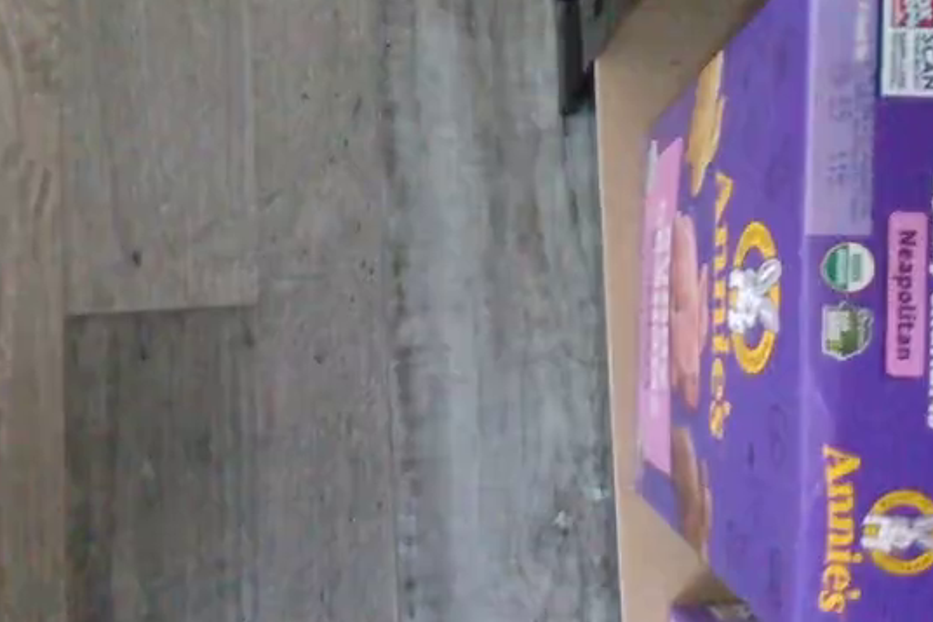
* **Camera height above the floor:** 18.7 inches
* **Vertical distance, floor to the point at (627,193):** 2.9 inches
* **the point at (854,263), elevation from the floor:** 10.7 inches
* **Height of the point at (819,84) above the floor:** 10.7 inches
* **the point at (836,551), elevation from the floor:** 10.7 inches
